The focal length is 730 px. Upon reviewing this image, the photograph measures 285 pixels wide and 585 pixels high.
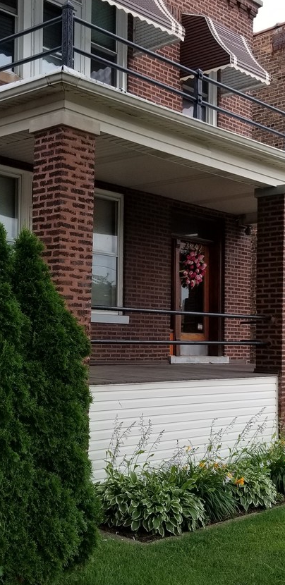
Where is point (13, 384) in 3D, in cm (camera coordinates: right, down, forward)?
(-78, 56, 437)

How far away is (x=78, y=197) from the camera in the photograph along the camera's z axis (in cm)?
733

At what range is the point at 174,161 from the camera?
9234 mm

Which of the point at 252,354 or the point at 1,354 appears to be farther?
the point at 252,354

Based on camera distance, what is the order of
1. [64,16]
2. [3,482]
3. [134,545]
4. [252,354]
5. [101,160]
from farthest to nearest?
[252,354]
[101,160]
[64,16]
[134,545]
[3,482]

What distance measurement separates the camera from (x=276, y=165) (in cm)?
1043

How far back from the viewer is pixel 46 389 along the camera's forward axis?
466cm

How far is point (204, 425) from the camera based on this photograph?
8836 mm

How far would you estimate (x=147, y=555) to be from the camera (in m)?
5.78

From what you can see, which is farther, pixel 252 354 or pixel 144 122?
pixel 252 354

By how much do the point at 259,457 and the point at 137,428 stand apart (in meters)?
1.64

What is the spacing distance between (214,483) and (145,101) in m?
4.09

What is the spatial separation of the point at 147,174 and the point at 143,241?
1.62m

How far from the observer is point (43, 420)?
4.55m

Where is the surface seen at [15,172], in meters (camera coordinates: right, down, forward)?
(-1.70, -1.61, 9.73)

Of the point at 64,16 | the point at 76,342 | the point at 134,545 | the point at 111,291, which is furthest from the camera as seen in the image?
the point at 111,291

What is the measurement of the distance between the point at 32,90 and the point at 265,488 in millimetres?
4809

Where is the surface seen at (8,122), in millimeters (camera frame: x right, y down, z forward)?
(-1428, -1810, 7744)

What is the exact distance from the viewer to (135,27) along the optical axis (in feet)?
38.2

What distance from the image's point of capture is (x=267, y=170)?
1035cm

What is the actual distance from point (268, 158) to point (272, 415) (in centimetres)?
355

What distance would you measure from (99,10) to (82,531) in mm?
8798

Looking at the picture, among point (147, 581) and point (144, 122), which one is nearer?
point (147, 581)
